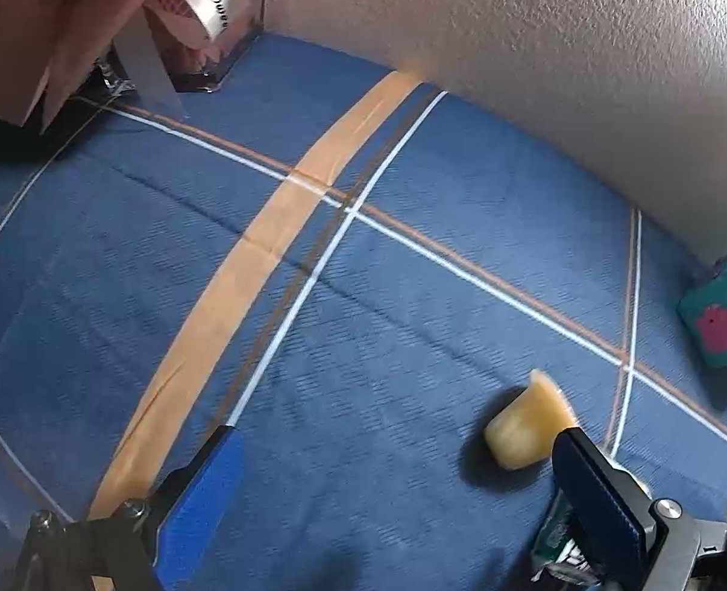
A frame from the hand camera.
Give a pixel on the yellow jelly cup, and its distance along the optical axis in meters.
column 525, row 424, 0.146 m
